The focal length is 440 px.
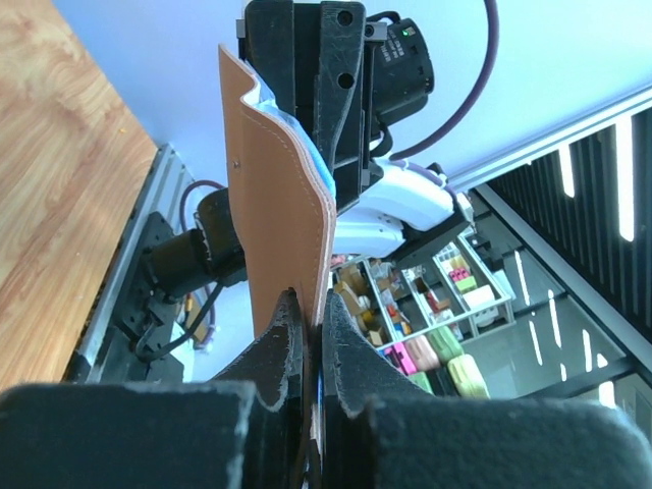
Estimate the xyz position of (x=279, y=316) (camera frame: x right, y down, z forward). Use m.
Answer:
(-0.012, 0.019, 0.116)

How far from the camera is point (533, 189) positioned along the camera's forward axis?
4728 mm

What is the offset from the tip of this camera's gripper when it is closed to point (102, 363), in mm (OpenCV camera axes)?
(-177, 77, 201)

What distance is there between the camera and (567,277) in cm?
439.4

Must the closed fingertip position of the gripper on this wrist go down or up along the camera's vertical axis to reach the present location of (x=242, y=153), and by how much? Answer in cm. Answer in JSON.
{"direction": "up", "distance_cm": 5.0}

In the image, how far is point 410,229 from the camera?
0.56m

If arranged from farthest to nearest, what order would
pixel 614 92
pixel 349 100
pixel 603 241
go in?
pixel 603 241 > pixel 614 92 > pixel 349 100

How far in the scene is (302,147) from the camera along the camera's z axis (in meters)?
0.12

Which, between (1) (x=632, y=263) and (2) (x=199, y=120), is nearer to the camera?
(2) (x=199, y=120)

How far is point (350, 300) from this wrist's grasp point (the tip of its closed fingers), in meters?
4.64

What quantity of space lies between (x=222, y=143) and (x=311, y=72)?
528mm

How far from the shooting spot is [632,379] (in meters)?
3.92

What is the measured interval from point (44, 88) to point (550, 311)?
4.86 metres

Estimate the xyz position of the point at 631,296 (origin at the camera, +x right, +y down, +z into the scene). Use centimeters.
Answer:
(270.9, 46.6, 391.8)

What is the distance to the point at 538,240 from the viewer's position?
4.80m

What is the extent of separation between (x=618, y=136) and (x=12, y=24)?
3.71 meters

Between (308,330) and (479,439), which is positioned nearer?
(479,439)

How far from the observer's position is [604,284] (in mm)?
4223

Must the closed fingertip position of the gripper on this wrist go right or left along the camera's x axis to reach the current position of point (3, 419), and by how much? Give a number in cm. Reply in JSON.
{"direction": "left", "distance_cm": 2.1}

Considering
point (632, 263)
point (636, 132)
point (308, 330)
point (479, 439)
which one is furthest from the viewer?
point (632, 263)

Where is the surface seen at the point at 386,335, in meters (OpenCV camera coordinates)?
(0.641, 0.971, 4.695)

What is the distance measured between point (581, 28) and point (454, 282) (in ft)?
13.84

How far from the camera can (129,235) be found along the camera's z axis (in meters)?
0.48

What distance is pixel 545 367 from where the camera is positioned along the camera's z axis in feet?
13.94

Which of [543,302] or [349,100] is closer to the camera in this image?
[349,100]

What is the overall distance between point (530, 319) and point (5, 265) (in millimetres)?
4868

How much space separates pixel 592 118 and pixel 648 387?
4.10 m
